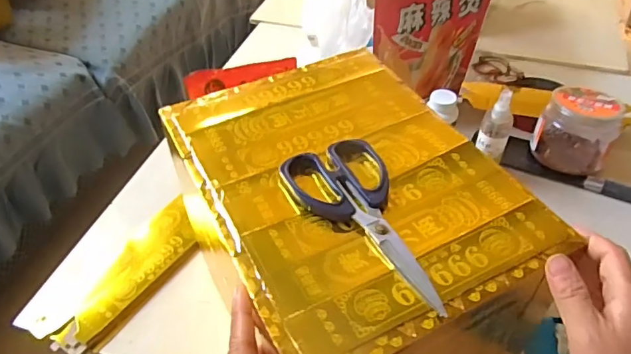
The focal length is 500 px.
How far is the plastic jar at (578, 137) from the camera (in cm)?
76.5
